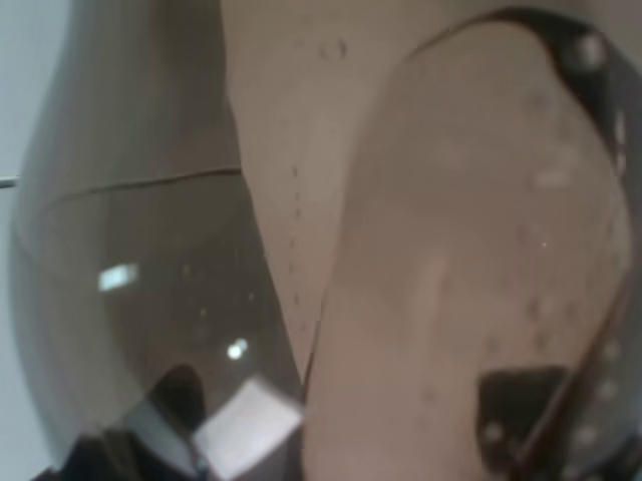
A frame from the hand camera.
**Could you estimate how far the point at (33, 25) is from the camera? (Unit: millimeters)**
467 mm from the camera.

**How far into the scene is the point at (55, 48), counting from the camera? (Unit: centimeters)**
The camera is 47.0 cm from the point at (55, 48).

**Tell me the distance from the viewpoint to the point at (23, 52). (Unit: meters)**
Roughly 0.461 m from the viewpoint.

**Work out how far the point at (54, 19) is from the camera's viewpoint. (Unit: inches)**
It's 18.7 in away.

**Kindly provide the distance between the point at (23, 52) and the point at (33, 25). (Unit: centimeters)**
Roughly 2.4 cm in a straight line.

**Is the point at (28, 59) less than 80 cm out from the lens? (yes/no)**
yes

